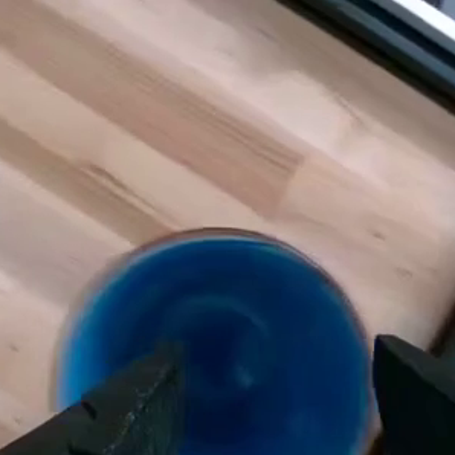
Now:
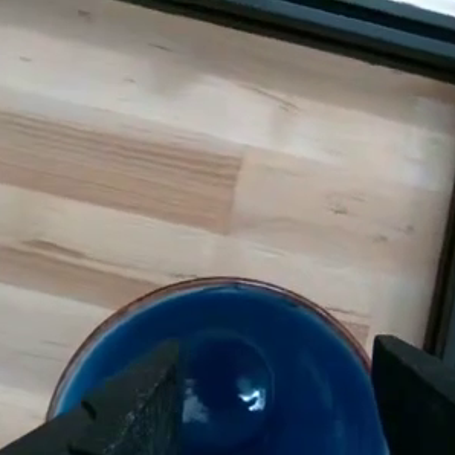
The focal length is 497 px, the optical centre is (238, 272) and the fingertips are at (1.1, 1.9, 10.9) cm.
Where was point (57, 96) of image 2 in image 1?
[155, 43]
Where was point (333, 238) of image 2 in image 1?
[363, 257]
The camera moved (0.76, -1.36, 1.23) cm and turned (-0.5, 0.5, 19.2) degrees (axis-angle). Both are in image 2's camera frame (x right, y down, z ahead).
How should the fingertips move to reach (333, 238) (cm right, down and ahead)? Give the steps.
Same point in image 1: (363, 257)
Lens distortion: small
Without the rotation = (363, 257) rotated by (0.5, -0.5, -19.2) degrees = (346, 213)
Shift in y = 213 - 238 = -25 px
Pixels from centre = 213 - 272 = -59 px
Depth = (focal length * move down - pixels from centre * move ahead) / shift = (497 * (-1.36) - (-59) * 1.23) / (-25) = (-675.92 - (-72.57)) / (-25) = -603.35 / (-25) = 24.1 cm
Right of the camera = (x - centre x) * depth / focal length = (333 - 238) * 24.1 / 497 = 4.6 cm
Down from the camera = (y - centre y) * depth / focal length = (238 - 272) * 24.1 / 497 = -1.6 cm
Offset = (right, down, depth) - fingertips = (4.6, -1.6, 24.1) - (1.1, 1.9, 10.9) = (3.5, -3.5, 13.2) cm
Between the fingers? no
